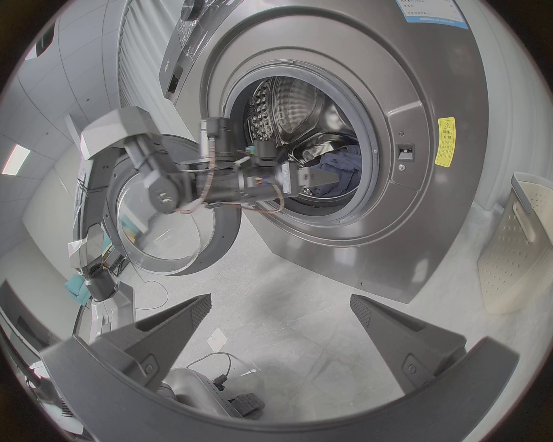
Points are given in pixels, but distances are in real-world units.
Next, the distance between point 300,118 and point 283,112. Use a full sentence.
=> The distance separating point 300,118 and point 283,112 is roughly 7.3cm.
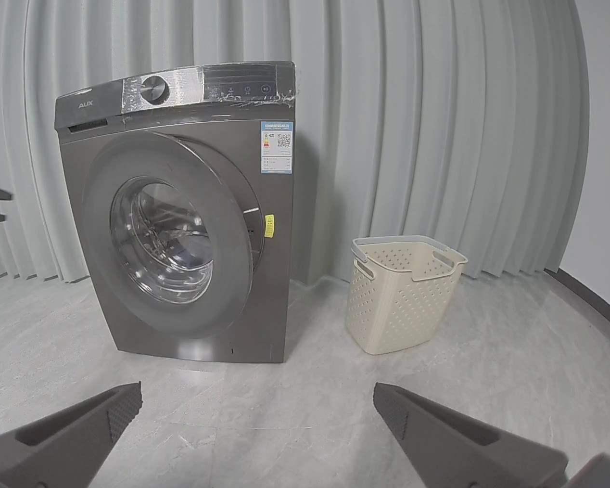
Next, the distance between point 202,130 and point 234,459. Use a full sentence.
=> The distance separating point 202,130 and point 234,459 is roughly 77.6cm.
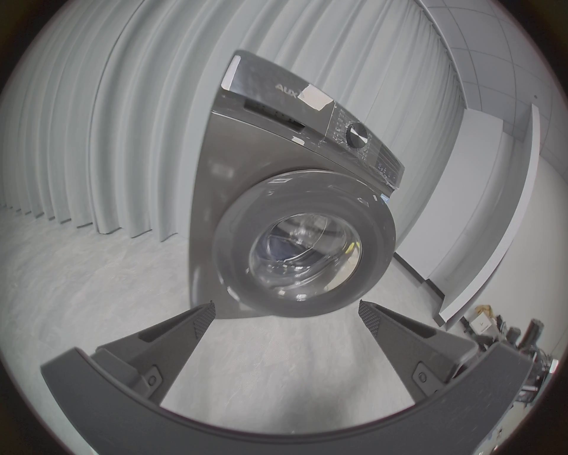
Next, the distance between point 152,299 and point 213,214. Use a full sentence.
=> The distance separating point 152,299 and point 213,214 is roughly 58.2cm.
